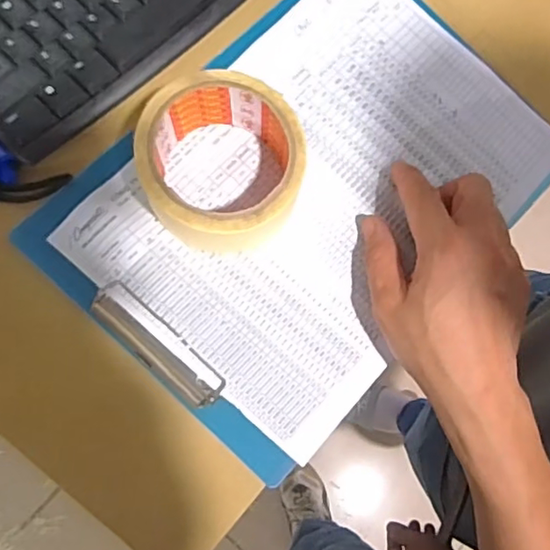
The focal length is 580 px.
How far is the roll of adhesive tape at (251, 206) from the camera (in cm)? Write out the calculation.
Endpoints: (220, 70), (220, 254)
Real size ≈ 11.2 cm
Size in pixels = 254 - 70 = 184 px
Depth = focal length * real size / size in pixels = 580 * 11.2 / 184 = 35.3 cm
